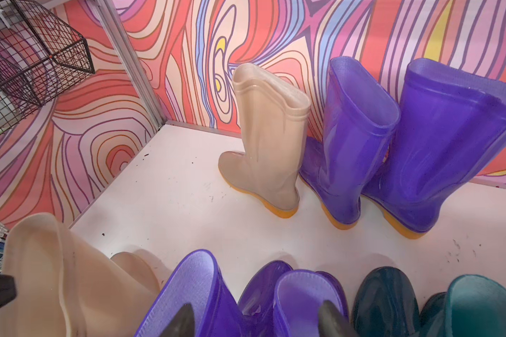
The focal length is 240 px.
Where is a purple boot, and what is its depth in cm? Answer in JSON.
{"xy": [342, 161], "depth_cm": 36.7}
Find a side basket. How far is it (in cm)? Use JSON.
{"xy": [24, 53], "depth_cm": 49.2}
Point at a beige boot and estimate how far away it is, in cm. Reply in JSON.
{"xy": [274, 106], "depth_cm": 36.3}
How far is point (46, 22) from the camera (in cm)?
51.3
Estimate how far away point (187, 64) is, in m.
0.66
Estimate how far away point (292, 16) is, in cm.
48.3
